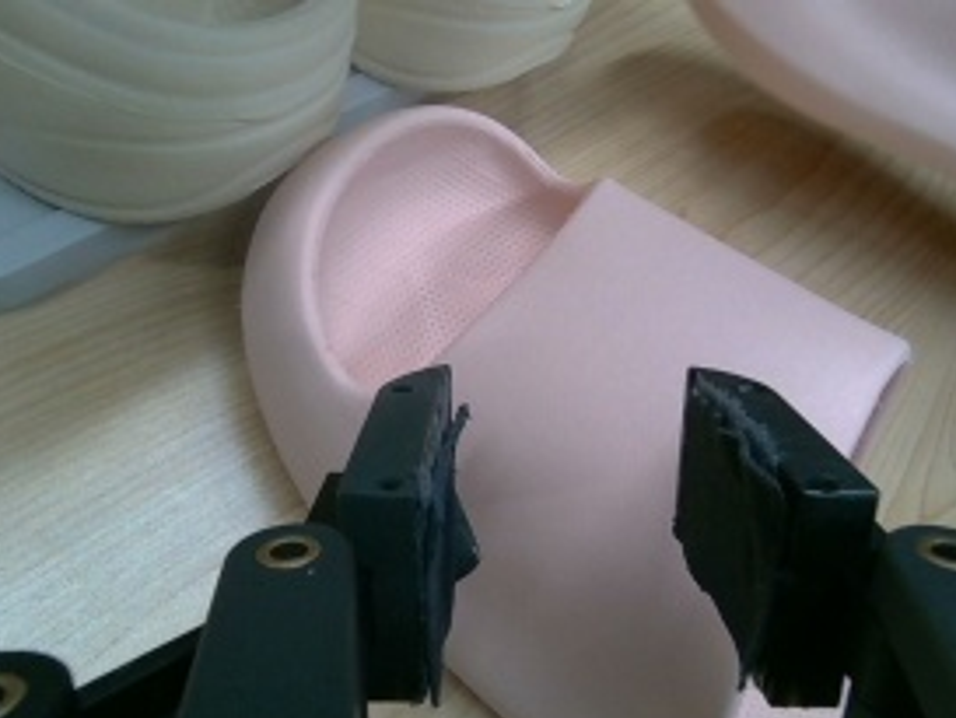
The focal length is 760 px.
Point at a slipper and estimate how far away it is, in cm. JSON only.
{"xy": [435, 253], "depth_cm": 18.6}
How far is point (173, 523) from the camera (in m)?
0.16
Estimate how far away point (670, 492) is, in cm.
13.2
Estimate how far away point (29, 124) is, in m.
0.15
